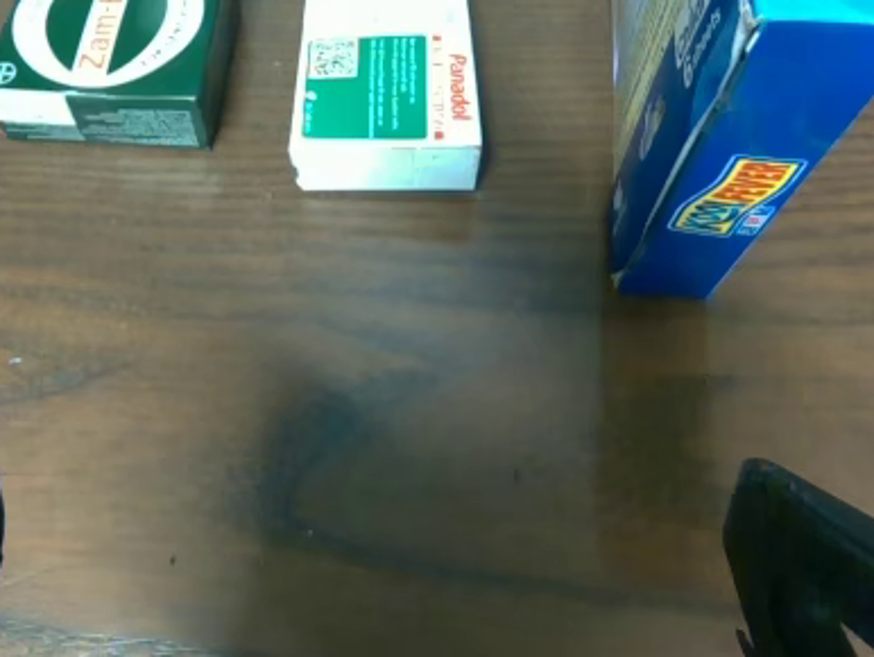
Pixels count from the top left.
Q1. Which side of the white-and-green box at x=386, y=28 is the blue-and-white carton at x=757, y=57 on in the image, left or right?
A1. right

Q2. Is the small green box at x=109, y=44 to the right of the white-and-green box at x=386, y=28 or to the left of it, in the image?
A2. left

Q3. In terms of distance from the camera, is the white-and-green box at x=386, y=28 closer or farther than the blue-and-white carton at x=757, y=57?
A3. farther

